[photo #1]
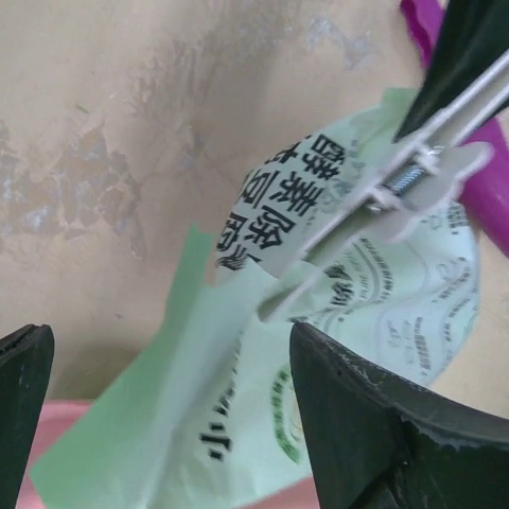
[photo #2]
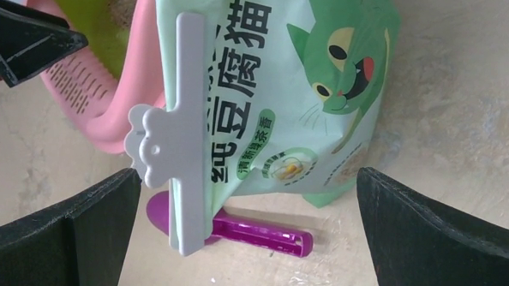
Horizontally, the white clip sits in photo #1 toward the right.
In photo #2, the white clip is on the left.
